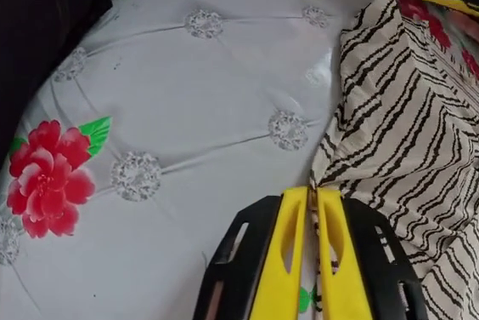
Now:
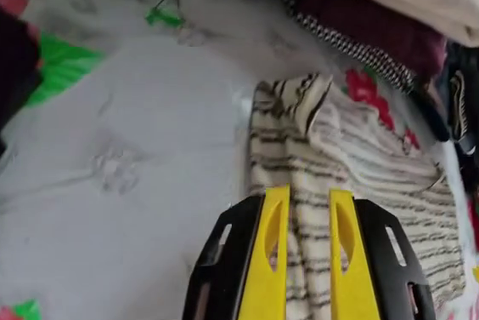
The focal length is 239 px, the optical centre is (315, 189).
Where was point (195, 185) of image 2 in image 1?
[271, 37]
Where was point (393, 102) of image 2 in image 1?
[446, 21]
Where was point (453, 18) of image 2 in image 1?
out of view
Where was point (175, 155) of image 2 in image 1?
[253, 17]
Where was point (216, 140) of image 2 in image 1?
[286, 12]
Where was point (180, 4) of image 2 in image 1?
out of view
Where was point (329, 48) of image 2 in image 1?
out of view
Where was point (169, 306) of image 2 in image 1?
[240, 123]
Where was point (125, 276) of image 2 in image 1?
[203, 91]
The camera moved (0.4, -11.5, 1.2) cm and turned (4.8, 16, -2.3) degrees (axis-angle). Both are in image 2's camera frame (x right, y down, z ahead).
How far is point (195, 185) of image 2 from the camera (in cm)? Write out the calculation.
Same point in image 1: (271, 37)
Lens distortion: too large to triangulate
Estimated depth ≈ 16.1 cm
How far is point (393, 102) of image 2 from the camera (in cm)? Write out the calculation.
Same point in image 1: (446, 21)
Lens distortion: too large to triangulate
Estimated depth ≈ 43.6 cm
